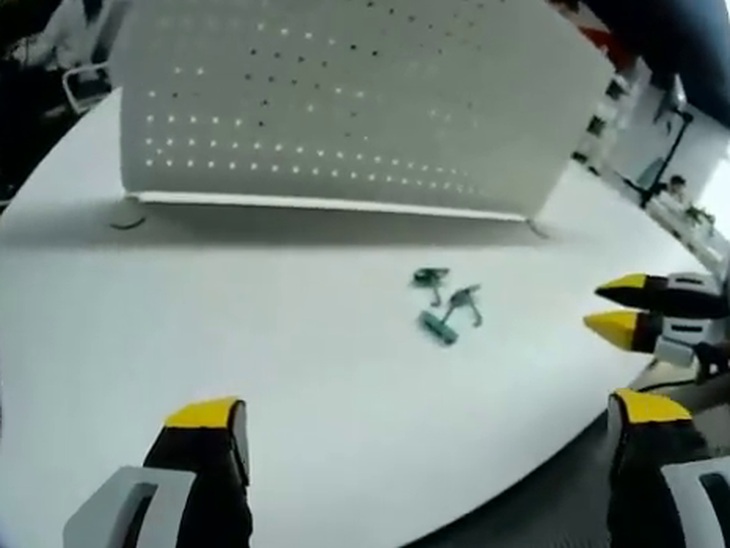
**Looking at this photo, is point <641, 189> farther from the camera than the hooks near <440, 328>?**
Yes

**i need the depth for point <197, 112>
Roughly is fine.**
Roughly 29 centimetres

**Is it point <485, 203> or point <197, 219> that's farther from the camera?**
Point <485, 203>

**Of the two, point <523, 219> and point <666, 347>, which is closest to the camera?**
Point <666, 347>

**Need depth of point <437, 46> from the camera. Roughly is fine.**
Roughly 32 centimetres

